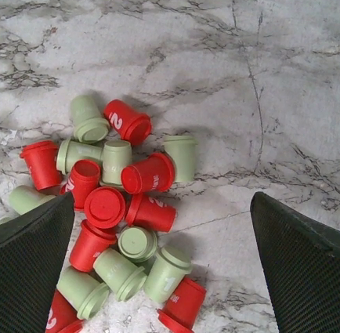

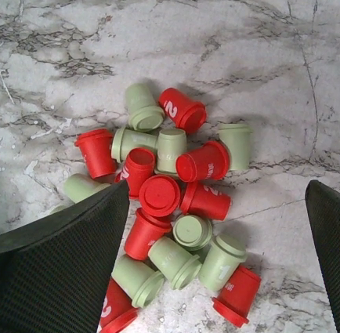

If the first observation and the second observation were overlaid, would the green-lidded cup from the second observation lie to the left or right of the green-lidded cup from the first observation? right
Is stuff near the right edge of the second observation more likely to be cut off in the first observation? no
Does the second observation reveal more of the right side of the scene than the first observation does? no
